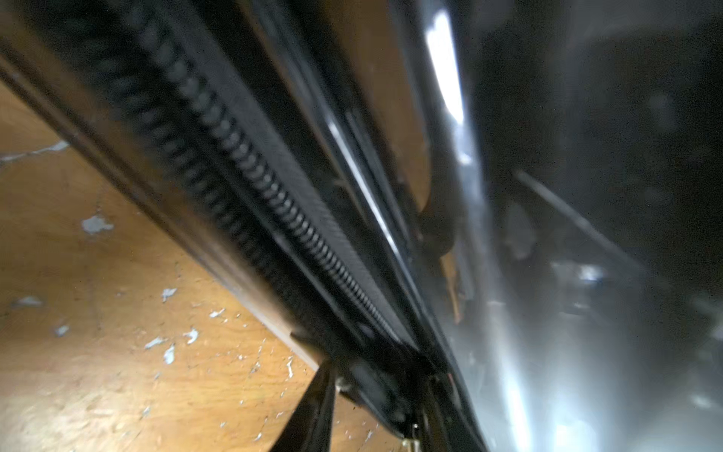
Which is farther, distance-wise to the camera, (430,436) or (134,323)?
(134,323)

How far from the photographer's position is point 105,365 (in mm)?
109

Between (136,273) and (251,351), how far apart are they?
7.9 cm

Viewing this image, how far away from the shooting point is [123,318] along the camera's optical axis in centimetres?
11.3

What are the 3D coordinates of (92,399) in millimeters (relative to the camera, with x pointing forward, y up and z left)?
(106, -69, 115)

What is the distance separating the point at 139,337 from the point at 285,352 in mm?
88

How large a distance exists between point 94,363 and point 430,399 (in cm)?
13.8

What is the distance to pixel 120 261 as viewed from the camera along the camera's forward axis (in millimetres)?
112

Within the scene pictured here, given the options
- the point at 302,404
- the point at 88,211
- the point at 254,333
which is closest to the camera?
the point at 302,404

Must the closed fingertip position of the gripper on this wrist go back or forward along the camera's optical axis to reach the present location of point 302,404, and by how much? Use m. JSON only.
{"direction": "back", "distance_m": 0.028}

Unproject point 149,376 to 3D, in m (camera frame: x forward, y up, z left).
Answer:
(0.121, -0.068, 0.104)

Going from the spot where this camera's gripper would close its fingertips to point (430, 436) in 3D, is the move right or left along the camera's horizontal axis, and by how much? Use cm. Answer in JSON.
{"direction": "right", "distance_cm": 2.1}

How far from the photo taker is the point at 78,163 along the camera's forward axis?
10.1cm

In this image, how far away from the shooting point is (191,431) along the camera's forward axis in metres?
0.137

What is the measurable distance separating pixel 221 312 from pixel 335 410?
144 millimetres

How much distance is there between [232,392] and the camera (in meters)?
0.154

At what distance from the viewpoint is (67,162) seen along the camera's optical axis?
0.324 feet

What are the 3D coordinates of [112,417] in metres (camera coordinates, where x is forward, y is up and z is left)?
(0.111, -0.079, 0.112)

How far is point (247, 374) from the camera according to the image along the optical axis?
161 millimetres

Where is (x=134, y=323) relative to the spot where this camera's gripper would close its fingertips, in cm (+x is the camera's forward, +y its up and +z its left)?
(2.1, 0.8, 10.7)

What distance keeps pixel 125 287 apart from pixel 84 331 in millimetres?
19

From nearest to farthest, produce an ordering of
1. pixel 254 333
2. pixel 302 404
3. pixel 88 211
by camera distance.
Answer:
pixel 302 404
pixel 88 211
pixel 254 333

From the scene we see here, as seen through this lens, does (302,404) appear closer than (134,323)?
Yes

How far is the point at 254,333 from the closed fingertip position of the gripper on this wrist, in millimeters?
100

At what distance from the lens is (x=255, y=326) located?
164 millimetres

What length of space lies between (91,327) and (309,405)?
0.350ft
